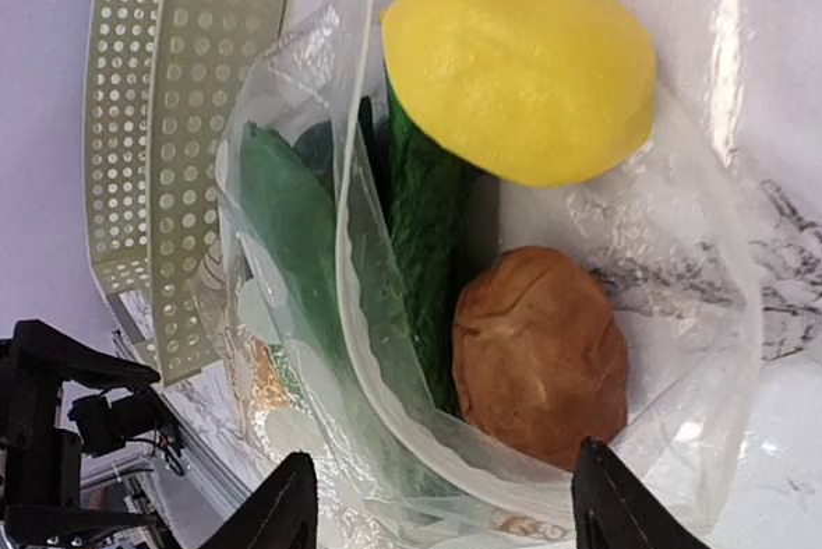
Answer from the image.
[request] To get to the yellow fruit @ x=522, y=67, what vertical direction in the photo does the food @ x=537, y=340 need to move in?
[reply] Up
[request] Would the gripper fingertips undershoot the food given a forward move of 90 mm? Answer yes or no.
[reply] No
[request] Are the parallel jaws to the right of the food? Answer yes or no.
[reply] No
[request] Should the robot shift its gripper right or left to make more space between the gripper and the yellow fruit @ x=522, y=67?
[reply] Left
